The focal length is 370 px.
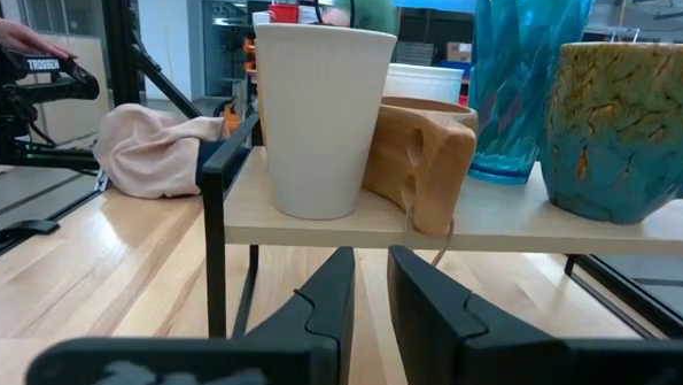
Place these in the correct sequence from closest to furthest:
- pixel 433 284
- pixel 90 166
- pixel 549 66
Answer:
pixel 433 284, pixel 549 66, pixel 90 166

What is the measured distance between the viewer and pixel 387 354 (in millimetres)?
324

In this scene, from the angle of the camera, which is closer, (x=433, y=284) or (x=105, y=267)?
(x=433, y=284)

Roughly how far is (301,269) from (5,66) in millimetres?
679

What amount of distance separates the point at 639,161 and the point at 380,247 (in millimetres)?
168

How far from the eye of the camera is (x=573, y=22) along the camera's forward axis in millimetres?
282

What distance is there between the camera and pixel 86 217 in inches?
20.63

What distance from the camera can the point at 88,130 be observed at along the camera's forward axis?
12.531 feet

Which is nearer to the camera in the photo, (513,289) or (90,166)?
(513,289)

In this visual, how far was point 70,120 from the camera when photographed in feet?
11.764

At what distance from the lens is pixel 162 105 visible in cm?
70.8

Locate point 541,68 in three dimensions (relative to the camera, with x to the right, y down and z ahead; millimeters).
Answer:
(159, -99, 299)

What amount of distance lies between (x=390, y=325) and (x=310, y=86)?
0.852 feet

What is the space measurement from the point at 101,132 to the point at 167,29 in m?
4.763

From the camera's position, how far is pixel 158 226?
1.693 feet

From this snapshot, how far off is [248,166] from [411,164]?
150mm

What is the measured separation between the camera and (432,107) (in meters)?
0.286

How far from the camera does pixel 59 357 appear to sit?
0.111 feet

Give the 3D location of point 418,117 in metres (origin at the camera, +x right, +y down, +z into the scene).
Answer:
(0.046, -0.044, 0.223)

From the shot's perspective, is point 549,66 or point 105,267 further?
point 105,267

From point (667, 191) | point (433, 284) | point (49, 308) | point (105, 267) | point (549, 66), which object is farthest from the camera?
point (105, 267)

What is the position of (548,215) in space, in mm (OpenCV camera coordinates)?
(149, 17, 269)

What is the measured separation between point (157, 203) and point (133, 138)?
0.435ft
